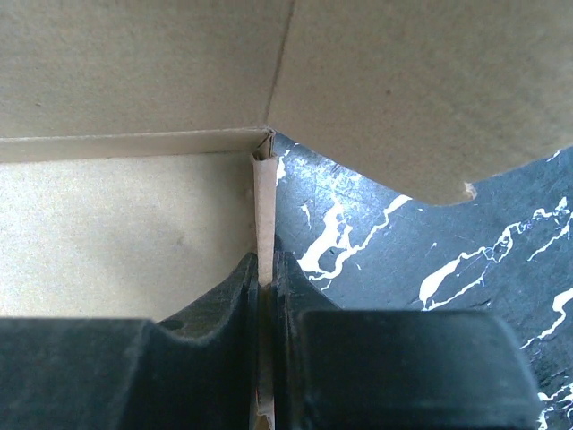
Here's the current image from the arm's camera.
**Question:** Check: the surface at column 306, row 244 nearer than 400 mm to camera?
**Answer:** Yes.

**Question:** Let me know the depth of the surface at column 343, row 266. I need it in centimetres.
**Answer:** Around 16.5 cm.

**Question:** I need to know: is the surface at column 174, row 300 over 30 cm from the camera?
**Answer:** No.

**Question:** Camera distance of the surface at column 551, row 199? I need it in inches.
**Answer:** Around 6.6 in.

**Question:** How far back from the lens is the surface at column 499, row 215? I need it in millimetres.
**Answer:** Around 166 mm.

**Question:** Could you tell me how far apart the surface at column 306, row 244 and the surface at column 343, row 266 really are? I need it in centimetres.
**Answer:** Around 2.1 cm.

